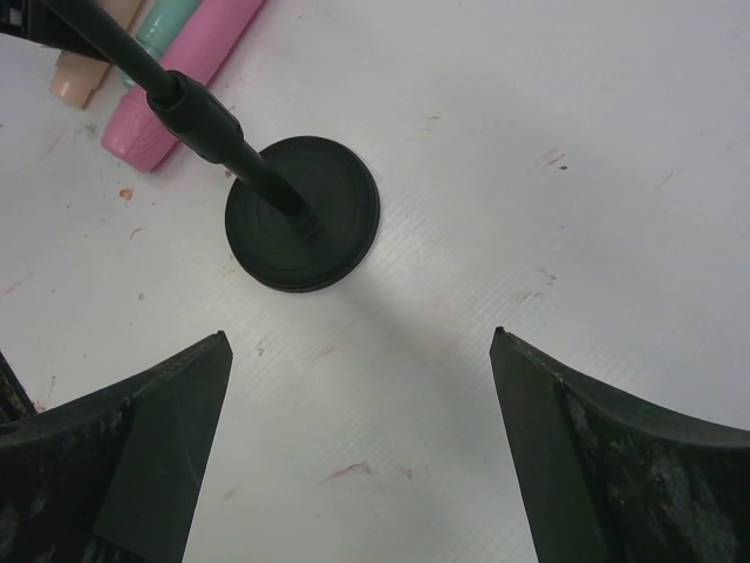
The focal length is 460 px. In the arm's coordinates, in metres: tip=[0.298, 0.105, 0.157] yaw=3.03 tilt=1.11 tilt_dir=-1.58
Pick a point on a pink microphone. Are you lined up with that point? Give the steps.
Pink microphone: pixel (134, 137)
Going straight down, the gripper lands at: (416, 366)
Offset right in the image ≈ -0.192 m
Offset up in the image ≈ 0.161 m
Image right, in the arm's axes = (cos(yaw), sin(yaw)) = (cos(3.03), sin(3.03)) = (-0.994, 0.111)
Image up, in the arm's axes = (-sin(yaw), cos(yaw)) = (-0.111, -0.994)
Move = offset right * image right + offset up * image up = -0.192 * (-0.994, 0.111) + 0.161 * (-0.111, -0.994) = (0.173, -0.181) m
Target = tip + move = (0.298, 0.105) + (0.173, -0.181) = (0.471, -0.076) m
Length of the move = sqrt(0.173^2 + (-0.181)^2) = 0.250 m
Lined up (within 0.02 m)? 0.250 >= 0.02, so no
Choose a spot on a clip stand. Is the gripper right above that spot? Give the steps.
Clip stand: pixel (302, 205)
Going straight down, the gripper lands at: (416, 366)
Offset right in the image ≈ -0.071 m
Offset up in the image ≈ 0.106 m
Image right, in the arm's axes = (cos(yaw), sin(yaw)) = (cos(3.03), sin(3.03)) = (-0.994, 0.111)
Image up, in the arm's axes = (-sin(yaw), cos(yaw)) = (-0.111, -0.994)
Move = offset right * image right + offset up * image up = -0.071 * (-0.994, 0.111) + 0.106 * (-0.111, -0.994) = (0.059, -0.113) m
Target = tip + move = (0.298, 0.105) + (0.059, -0.113) = (0.357, -0.008) m
Length of the move = sqrt(0.059^2 + (-0.113)^2) = 0.127 m
Lined up (within 0.02 m)? 0.127 >= 0.02, so no
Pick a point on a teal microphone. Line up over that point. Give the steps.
Teal microphone: pixel (165, 24)
Going straight down, the gripper lands at: (416, 366)
Offset right in the image ≈ -0.182 m
Offset up in the image ≈ 0.259 m
Image right, in the arm's axes = (cos(yaw), sin(yaw)) = (cos(3.03), sin(3.03)) = (-0.994, 0.111)
Image up, in the arm's axes = (-sin(yaw), cos(yaw)) = (-0.111, -0.994)
Move = offset right * image right + offset up * image up = -0.182 * (-0.994, 0.111) + 0.259 * (-0.111, -0.994) = (0.152, -0.278) m
Target = tip + move = (0.298, 0.105) + (0.152, -0.278) = (0.450, -0.173) m
Length of the move = sqrt(0.152^2 + (-0.278)^2) = 0.317 m
Lined up to begin with (within 0.02 m)? 0.317 >= 0.02, so no
